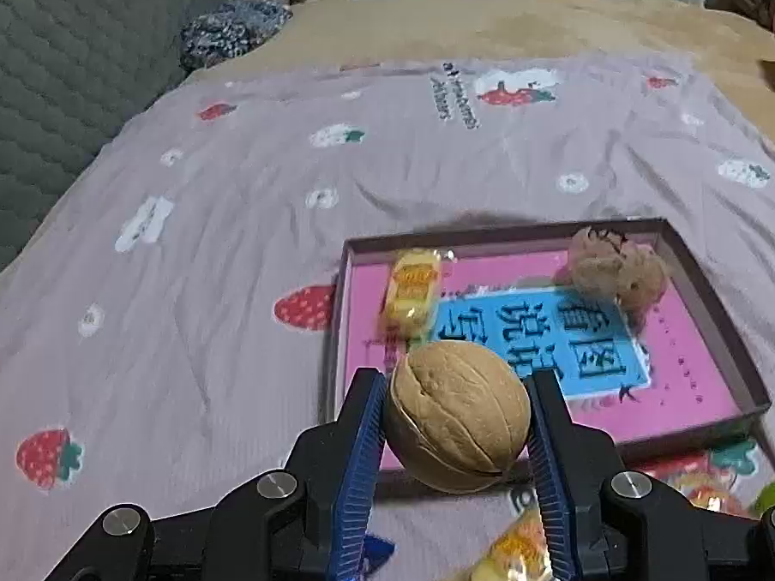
Which is closer to the camera if you compare the tray and the yellow snack at (413, 288)? Format: JSON
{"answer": "tray"}

